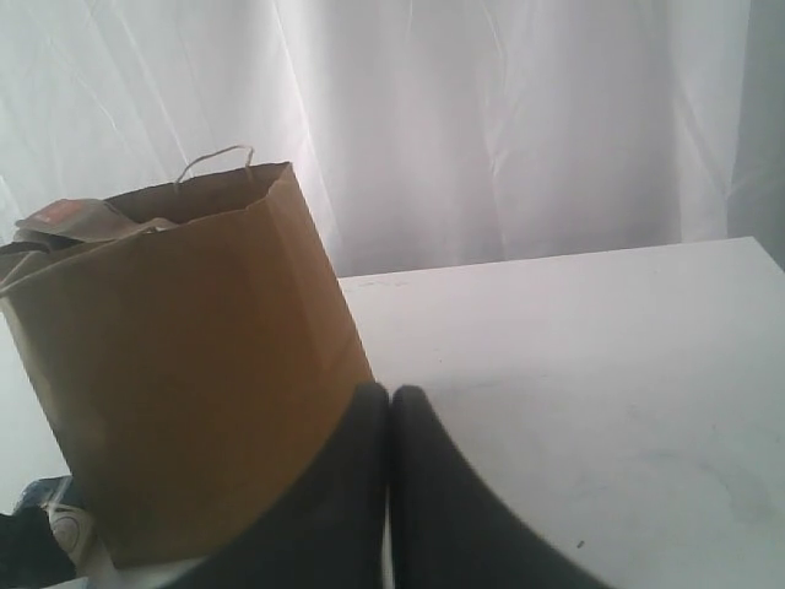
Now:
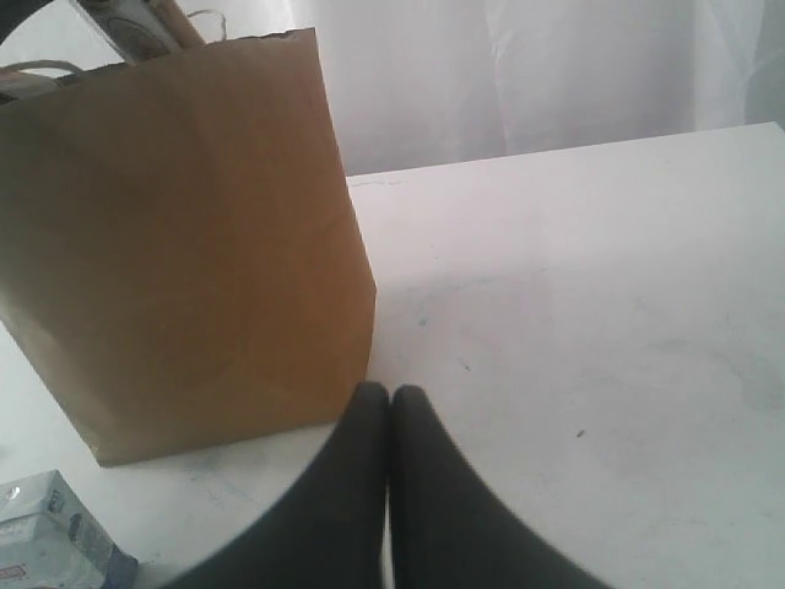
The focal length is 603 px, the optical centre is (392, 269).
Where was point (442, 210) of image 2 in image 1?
[445, 313]
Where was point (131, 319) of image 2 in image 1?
[162, 426]
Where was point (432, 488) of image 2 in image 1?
on the gripper
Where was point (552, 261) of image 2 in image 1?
[550, 368]
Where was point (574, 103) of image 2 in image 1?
[567, 214]
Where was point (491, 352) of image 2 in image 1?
[494, 459]
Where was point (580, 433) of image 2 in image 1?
[580, 544]
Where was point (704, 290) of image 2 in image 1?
[693, 402]
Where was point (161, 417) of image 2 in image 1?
[178, 520]
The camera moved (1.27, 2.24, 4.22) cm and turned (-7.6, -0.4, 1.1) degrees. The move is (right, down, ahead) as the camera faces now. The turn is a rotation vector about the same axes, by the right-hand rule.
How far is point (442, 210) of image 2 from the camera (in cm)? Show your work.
Same point in image 1: (445, 313)
Lens distortion: small
With the camera's turn undone = (445, 313) rotated by (7.6, 0.4, -1.1) degrees = (449, 232)
Parallax in y = 232 - 210 = 22 px
Pixels from centre = 232 - 269 = -37 px
Depth = (focal length × move down - pixels from centre × move ahead) / parallax = (603 × 2.24 - (-37) × 4.22) / 22 = (1350.72 - (-156.14)) / 22 = 1506.86 / 22 = 68.5 cm
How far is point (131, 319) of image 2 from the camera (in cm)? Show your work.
Same point in image 1: (162, 426)
Lens distortion: small
With the camera's turn undone = (162, 426) rotated by (7.6, 0.4, -1.1) degrees = (175, 347)
Parallax in x = 175 - 131 = 44 px
Pixels from centre = 175 - 392 = -217 px
Depth = (focal length × move right - pixels from centre × move ahead) / parallax = (603 × 1.27 - (-217) × 4.22) / 44 = (765.81 - (-915.74)) / 44 = 1681.55 / 44 = 38.2 cm
